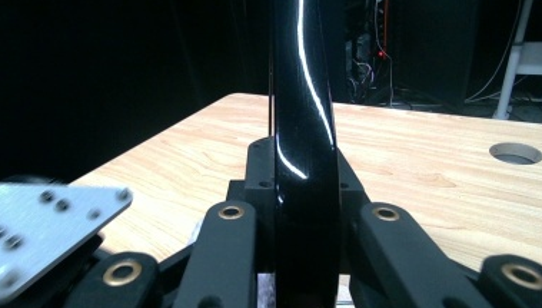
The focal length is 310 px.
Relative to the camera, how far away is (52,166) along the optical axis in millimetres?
980

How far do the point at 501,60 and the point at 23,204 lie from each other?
6.400ft

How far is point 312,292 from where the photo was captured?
74mm

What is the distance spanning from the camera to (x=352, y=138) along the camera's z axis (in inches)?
18.17

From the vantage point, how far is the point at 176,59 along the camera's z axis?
51.47 inches

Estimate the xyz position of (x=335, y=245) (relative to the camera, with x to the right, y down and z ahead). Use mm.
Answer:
(15, 21, 71)

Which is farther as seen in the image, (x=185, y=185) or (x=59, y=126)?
(x=59, y=126)

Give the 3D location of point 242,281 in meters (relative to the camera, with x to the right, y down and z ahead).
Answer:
(-0.005, 0.022, 0.053)

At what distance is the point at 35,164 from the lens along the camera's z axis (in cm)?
94.1

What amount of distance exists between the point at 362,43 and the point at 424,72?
0.381 metres

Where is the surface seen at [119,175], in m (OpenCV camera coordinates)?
(-0.243, 0.034, 0.492)

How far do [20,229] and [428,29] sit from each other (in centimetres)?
175.4

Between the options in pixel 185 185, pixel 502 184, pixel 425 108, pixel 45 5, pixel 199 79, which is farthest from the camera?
pixel 425 108

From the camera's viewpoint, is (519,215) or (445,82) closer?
(519,215)

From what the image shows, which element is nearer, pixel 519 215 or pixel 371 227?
pixel 371 227

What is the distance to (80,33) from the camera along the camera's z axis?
0.997m

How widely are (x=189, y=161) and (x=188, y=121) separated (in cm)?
17.3

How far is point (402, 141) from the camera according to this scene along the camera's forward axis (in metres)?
0.433

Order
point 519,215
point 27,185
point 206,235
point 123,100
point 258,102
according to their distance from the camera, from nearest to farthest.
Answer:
point 206,235
point 27,185
point 519,215
point 258,102
point 123,100

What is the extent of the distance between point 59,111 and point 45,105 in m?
0.043

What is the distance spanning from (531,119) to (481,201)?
5.326 ft

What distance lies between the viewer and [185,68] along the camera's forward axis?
134.8 cm

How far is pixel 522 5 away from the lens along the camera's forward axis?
132.6 cm
